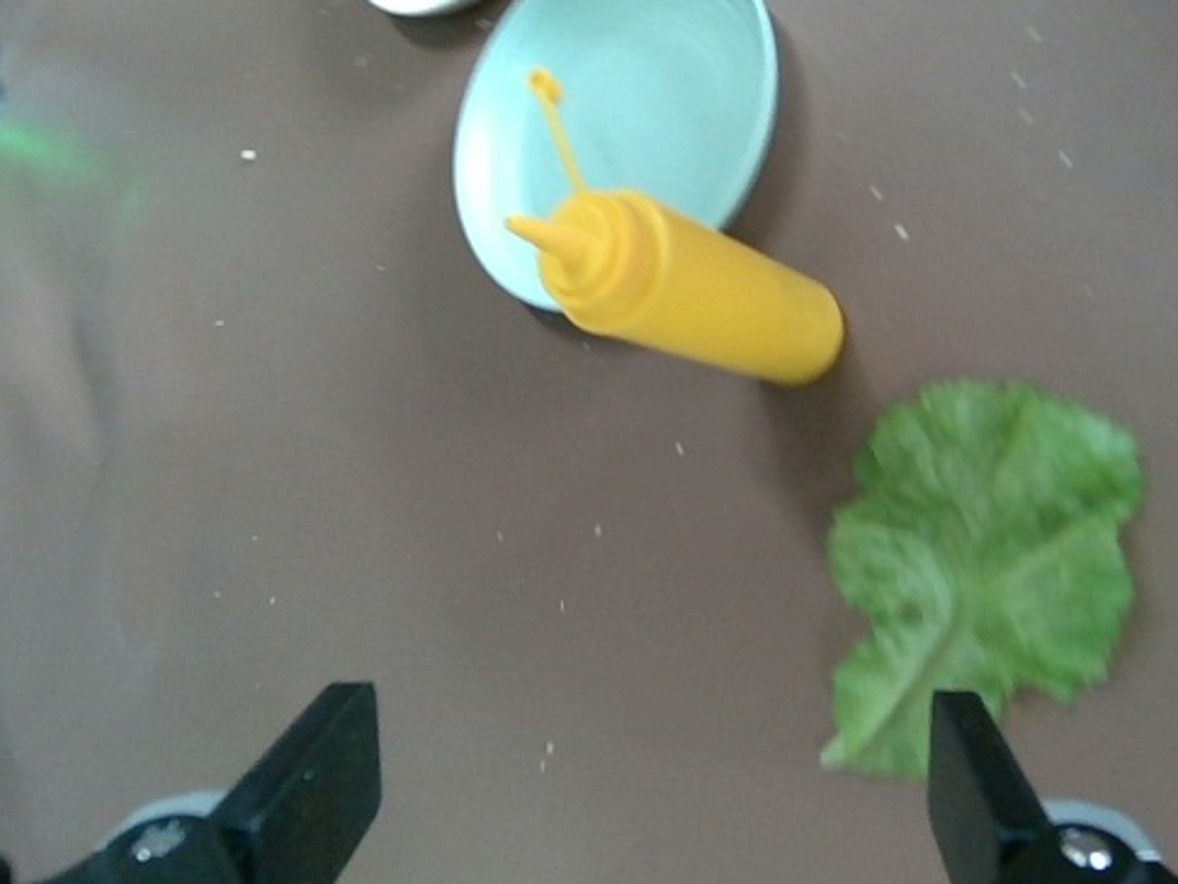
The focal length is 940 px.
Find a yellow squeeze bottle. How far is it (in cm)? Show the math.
Location: (647, 278)
Opposite edges: (594, 332), (683, 217)
Span in pixels = sqrt((683 - 594)^2 + (332 - 217)^2) = 145 px
True span ≈ 4.7 cm
Distance = focal length * true span / span in pixels = 940 * 4.7 / 145 = 30.5 cm
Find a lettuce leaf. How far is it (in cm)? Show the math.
Location: (975, 552)
Opposite edges: (831, 568), (1133, 596)
Span in pixels = sqrt((1133 - 831)^2 + (596 - 568)^2) = 303 px
True span ≈ 10.7 cm
Distance = focal length * true span / span in pixels = 940 * 10.7 / 303 = 33.2 cm
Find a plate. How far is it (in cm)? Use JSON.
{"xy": [652, 30], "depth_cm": 48.5}
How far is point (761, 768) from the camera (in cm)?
39.7
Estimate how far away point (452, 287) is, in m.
0.542
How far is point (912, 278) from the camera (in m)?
0.396
